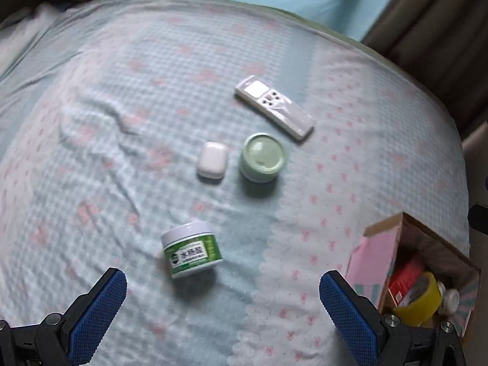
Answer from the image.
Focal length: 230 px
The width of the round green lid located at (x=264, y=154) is 0.063 metres.
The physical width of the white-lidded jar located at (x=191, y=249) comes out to 0.064 metres.
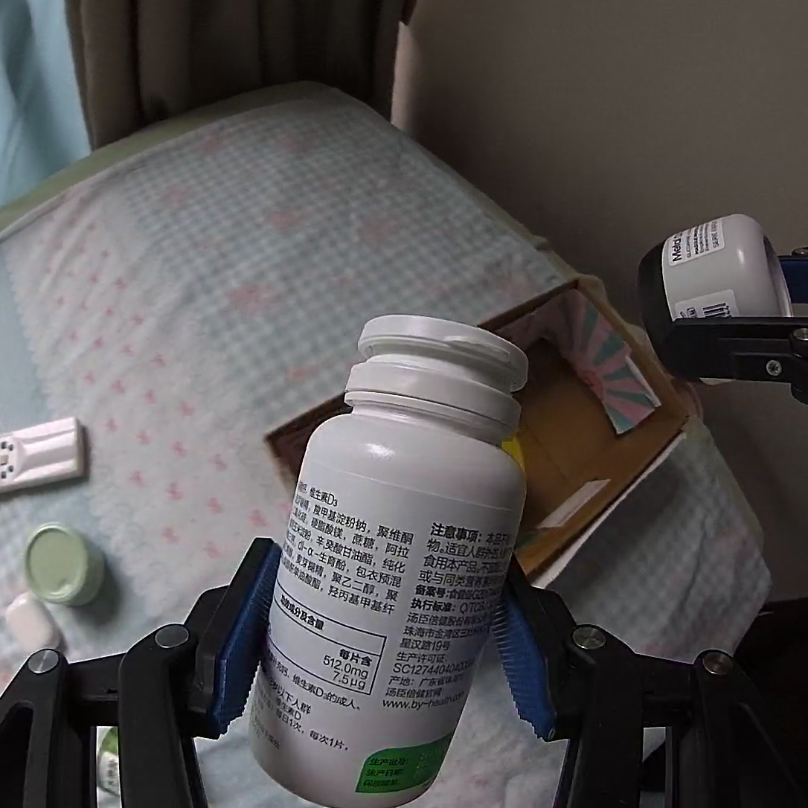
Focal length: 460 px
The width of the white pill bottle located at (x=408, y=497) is 0.045 metres.
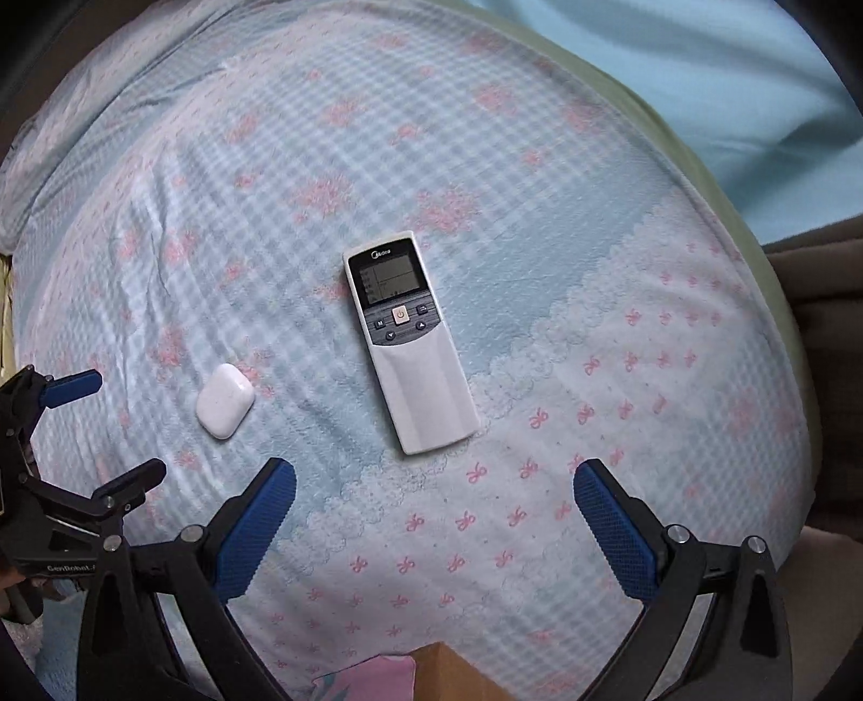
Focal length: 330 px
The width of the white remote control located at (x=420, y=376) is 0.056 metres.
